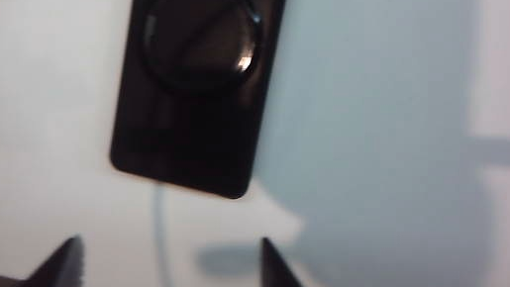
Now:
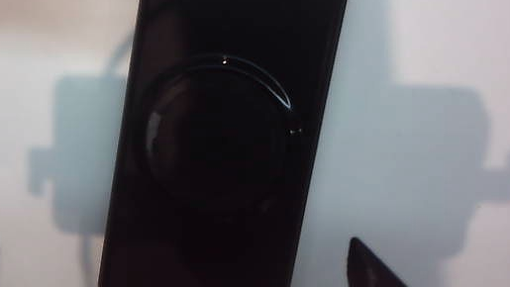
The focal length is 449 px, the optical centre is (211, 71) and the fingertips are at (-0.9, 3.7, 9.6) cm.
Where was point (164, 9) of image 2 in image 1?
out of view
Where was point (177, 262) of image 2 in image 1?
[168, 134]
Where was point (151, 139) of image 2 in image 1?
[148, 36]
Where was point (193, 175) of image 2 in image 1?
[180, 64]
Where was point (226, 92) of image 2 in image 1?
out of view
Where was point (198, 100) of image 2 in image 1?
[184, 5]
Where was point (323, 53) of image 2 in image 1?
out of view
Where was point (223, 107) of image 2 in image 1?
[203, 10]
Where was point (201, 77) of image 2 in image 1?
out of view
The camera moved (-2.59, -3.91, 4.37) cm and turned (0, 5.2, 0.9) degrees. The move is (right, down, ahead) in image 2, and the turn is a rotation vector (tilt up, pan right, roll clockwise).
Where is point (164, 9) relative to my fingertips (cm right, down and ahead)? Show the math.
In image 1: out of view, so can't triangulate
Depth by eye ≈ 15.5 cm
Right of the camera = (x − centre x) × depth ÷ focal length = (164 − 211) × 15.5 ÷ 449 = -1.6 cm
Down from the camera = (y − centre y) × depth ÷ focal length = (9 − 71) × 15.5 ÷ 449 = -2.1 cm
Offset = (right, down, depth) − fingertips = (-1.6, -2.1, 15.5) − (-0.9, 3.7, 9.6) = (-0.7, -5.8, 5.9) cm
Between the fingers? no
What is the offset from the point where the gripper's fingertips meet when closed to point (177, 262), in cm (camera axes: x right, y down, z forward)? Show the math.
In image 1: (168, 134)
Lens distortion: small
Corrected for the turn = (168, 134) rotated by (0, -5.2, -0.9) degrees = (127, 136)
Parallax in y = 136 − 262 = -126 px
Pixels from centre = 136 − 71 = 65 px
Depth = (focal length × move down − pixels from centre × move ahead) ÷ parallax = (449 × (-3.91) − 65 × 4.37) ÷ (-126) = (-1755.59 − 284.05) ÷ (-126) = -2039.64 ÷ (-126) = 16.2 cm
Right of the camera = (x − centre x) × depth ÷ focal length = (177 − 211) × 16.2 ÷ 449 = -1.2 cm
Down from the camera = (y − centre y) × depth ÷ focal length = (262 − 71) × 16.2 ÷ 449 = 6.9 cm
Offset = (right, down, depth) − fingertips = (-1.2, 6.9, 16.2) − (-0.9, 3.7, 9.6) = (-0.3, 3.2, 6.6) cm
Between the fingers? no
